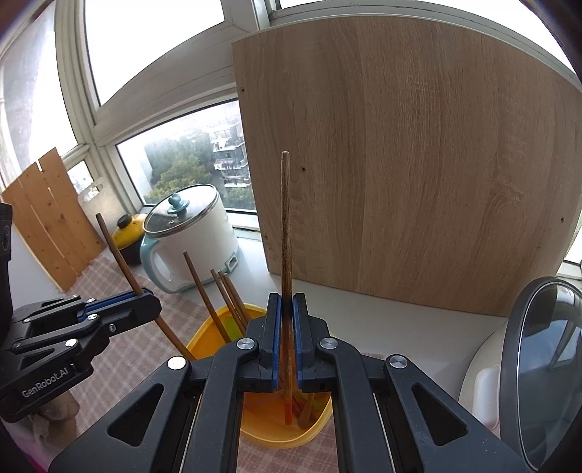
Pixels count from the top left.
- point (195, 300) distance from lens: 41.2 cm
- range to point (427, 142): 19.7 cm
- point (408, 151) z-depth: 21.5 cm
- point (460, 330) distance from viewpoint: 26.2 cm
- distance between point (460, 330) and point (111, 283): 81.3 cm
